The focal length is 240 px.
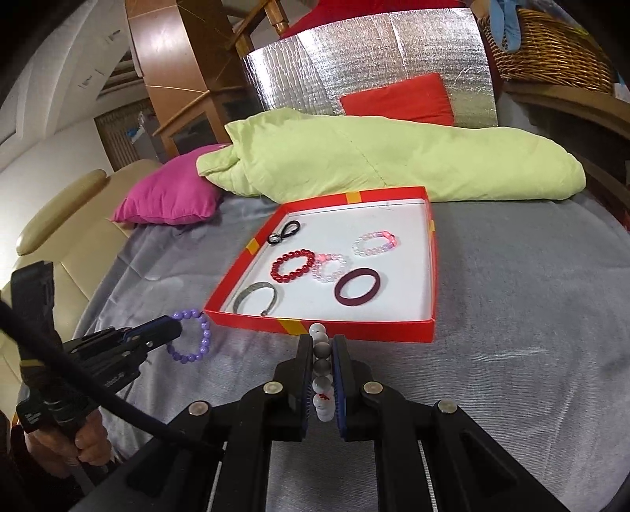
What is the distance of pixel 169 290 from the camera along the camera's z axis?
0.405m

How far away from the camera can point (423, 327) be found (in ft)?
0.573

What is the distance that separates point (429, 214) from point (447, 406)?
0.274 metres

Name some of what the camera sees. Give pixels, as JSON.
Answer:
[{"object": "white bead bracelet", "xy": [322, 374]}, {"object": "grey bedspread", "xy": [532, 355]}]

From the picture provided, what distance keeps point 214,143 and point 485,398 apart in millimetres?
1152

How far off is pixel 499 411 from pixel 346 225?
1.036ft

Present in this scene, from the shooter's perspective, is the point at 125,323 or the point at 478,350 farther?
the point at 125,323

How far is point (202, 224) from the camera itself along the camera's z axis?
25.24 inches

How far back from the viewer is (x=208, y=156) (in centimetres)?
52.1

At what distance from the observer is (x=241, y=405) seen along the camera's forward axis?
0.216ft

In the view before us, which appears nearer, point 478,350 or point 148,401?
point 478,350

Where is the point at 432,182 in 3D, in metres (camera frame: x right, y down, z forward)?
(0.188, -0.157, 0.346)

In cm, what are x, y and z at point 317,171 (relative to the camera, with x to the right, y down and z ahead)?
(-0.3, -19.9, 42.4)

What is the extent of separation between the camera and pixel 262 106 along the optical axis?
0.882 meters

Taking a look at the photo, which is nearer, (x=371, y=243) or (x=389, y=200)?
(x=371, y=243)

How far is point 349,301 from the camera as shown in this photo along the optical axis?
0.242 metres

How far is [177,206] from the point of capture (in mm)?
560

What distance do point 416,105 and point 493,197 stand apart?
1.884 feet
